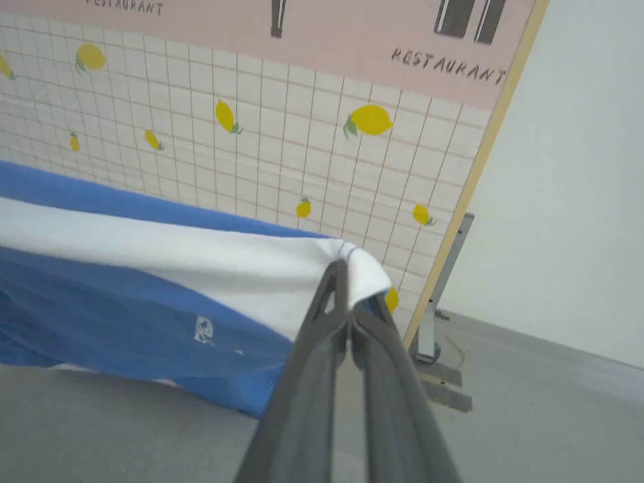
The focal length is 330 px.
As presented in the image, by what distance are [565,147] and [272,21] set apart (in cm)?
59.9

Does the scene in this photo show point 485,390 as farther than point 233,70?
Yes

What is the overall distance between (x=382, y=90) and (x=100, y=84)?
0.591 m

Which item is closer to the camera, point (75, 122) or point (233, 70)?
point (233, 70)

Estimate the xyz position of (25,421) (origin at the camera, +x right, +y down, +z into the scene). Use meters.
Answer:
(-0.249, 0.151, 0.277)

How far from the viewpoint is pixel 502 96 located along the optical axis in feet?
1.616

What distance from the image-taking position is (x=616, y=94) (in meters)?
0.562

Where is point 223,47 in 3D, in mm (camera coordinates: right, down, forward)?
(-172, -343, 587)

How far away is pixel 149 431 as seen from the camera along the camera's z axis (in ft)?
0.952

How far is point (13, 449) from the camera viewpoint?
25.6 cm

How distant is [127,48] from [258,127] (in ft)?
0.987

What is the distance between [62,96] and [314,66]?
1.972ft

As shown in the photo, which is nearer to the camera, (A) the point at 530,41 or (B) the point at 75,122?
(A) the point at 530,41

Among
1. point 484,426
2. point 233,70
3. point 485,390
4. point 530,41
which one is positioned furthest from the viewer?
point 485,390

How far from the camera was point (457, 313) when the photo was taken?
896 mm

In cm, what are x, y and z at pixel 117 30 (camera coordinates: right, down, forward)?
(-39.0, -40.3, 63.2)

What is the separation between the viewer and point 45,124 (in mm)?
804

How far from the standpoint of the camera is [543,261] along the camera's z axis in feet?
2.467

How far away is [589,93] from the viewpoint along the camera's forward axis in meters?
0.576

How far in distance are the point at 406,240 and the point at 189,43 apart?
54.3 centimetres

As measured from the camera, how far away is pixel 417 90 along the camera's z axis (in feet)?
1.720

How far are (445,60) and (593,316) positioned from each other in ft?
2.374

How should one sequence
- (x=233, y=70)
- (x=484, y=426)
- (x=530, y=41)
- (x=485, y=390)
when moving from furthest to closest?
(x=485, y=390) > (x=484, y=426) > (x=233, y=70) > (x=530, y=41)
